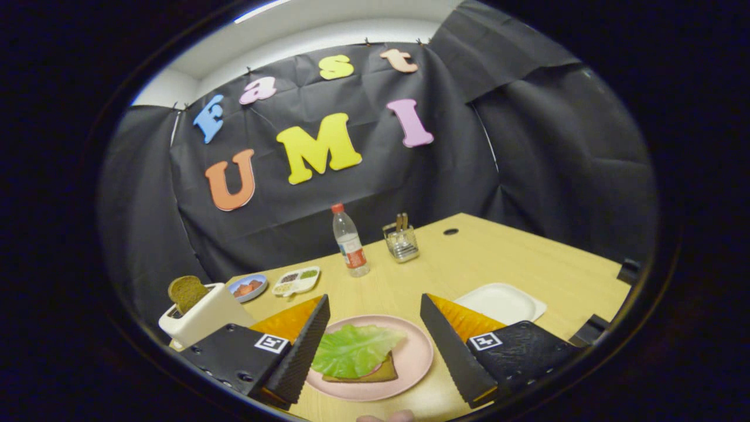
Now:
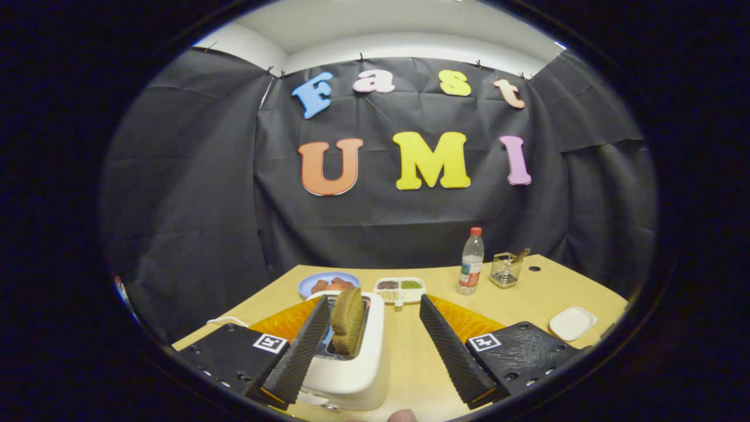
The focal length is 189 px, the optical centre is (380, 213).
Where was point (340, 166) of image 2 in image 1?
[239, 178]
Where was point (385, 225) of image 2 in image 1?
[289, 221]
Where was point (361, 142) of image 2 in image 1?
[252, 151]
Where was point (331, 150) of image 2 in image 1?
[230, 166]
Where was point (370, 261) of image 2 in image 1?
[289, 258]
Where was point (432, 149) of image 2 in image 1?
[315, 136]
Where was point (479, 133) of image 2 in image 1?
[364, 108]
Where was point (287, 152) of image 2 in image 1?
[197, 179]
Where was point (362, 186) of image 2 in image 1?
[262, 191]
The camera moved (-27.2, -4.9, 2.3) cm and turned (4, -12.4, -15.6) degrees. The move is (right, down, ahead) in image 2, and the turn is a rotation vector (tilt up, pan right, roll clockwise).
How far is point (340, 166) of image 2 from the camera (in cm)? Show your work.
Same point in image 1: (239, 178)
Lens distortion: too large to triangulate
Estimated depth ~ 85.2 cm
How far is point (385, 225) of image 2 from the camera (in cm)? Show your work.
Same point in image 1: (289, 221)
Lens distortion: too large to triangulate
Estimated depth ~ 86.0 cm
